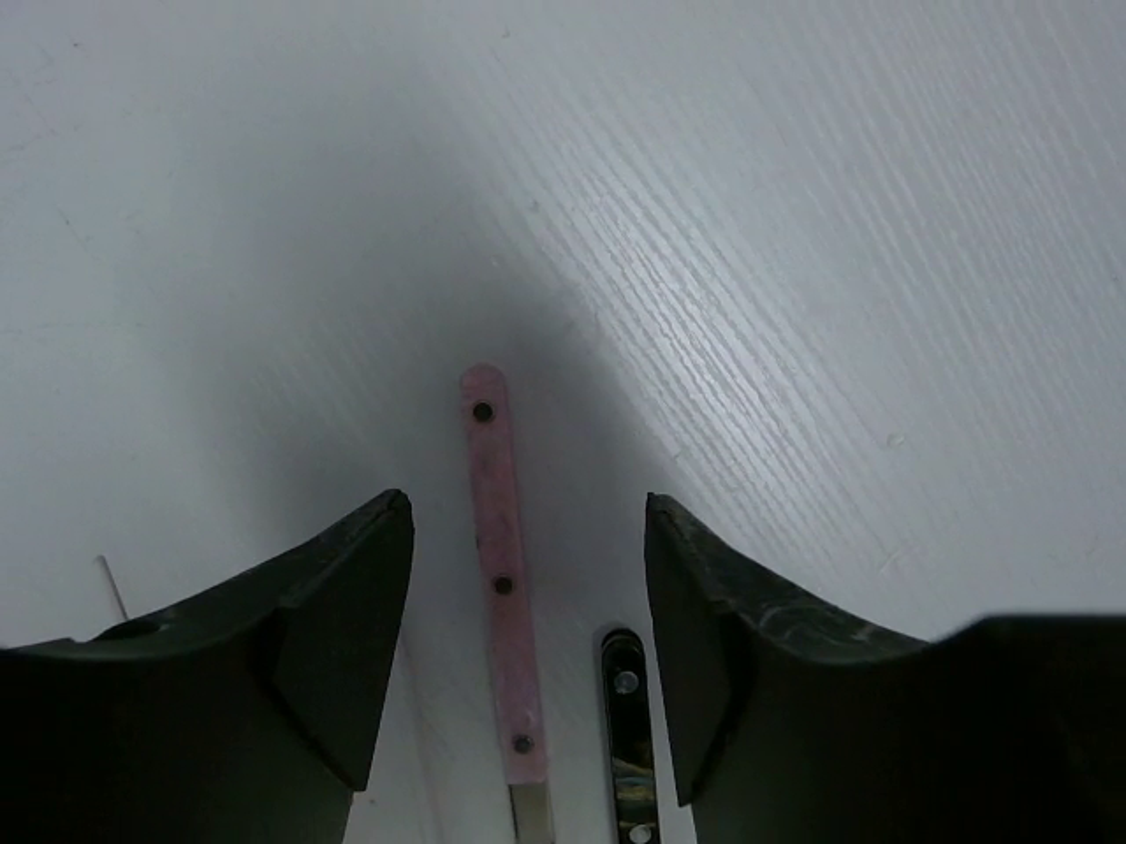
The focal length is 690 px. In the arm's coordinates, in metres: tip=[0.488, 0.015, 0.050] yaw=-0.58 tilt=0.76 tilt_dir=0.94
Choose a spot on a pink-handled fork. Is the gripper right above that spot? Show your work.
Pink-handled fork: pixel (495, 582)
Going straight down, the gripper lands at: (525, 473)
Offset right in the picture ≈ -0.008 m
Offset up in the picture ≈ -0.030 m
Picture right, in the arm's axes = (cos(yaw), sin(yaw)) = (cos(-0.58), sin(-0.58)) = (0.836, -0.548)
Picture up, in the arm's axes = (-sin(yaw), cos(yaw)) = (0.548, 0.836)
Move = offset right × picture right + offset up × picture up = -0.008 × (0.836, -0.548) + (-0.030) × (0.548, 0.836) = (-0.023, -0.021) m
Target = tip + move = (0.488, 0.015) + (-0.023, -0.021) = (0.465, -0.006) m
Length of the move = √((-0.023)² + (-0.021)²) = 0.031 m
Lined up (within 0.02 m)? 0.031 ≥ 0.02, so no
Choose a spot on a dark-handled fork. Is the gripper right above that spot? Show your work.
Dark-handled fork: pixel (620, 705)
Going straight down, the gripper lands at: (525, 473)
Offset right in the picture ≈ 0.026 m
Offset up in the picture ≈ -0.064 m
Picture right, in the arm's axes = (cos(yaw), sin(yaw)) = (cos(-0.58), sin(-0.58)) = (0.836, -0.548)
Picture up, in the arm's axes = (-sin(yaw), cos(yaw)) = (0.548, 0.836)
Move = offset right × picture right + offset up × picture up = 0.026 × (0.836, -0.548) + (-0.064) × (0.548, 0.836) = (-0.013, -0.068) m
Target = tip + move = (0.488, 0.015) + (-0.013, -0.068) = (0.475, -0.053) m
Length of the move = √((-0.013)² + (-0.068)²) = 0.069 m
Lined up (within 0.02 m)? 0.069 ≥ 0.02, so no
